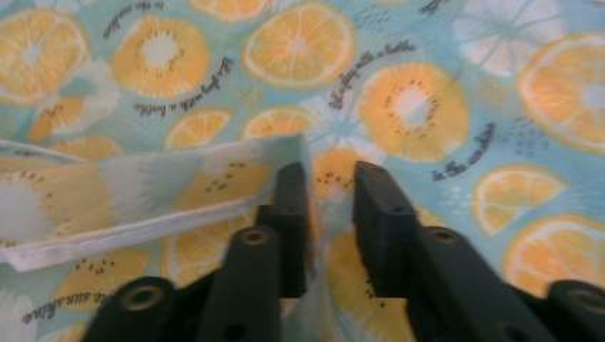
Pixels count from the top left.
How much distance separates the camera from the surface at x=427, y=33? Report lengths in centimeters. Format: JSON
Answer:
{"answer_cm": 14.4}
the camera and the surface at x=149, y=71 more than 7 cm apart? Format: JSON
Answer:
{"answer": true}
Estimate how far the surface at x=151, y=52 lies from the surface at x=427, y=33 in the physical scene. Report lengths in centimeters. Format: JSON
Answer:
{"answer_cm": 13.4}
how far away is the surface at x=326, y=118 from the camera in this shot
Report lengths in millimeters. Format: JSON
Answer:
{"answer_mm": 137}
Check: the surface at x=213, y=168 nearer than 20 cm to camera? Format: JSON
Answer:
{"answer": true}
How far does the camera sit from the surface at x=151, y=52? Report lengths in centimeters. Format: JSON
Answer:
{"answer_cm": 15.5}
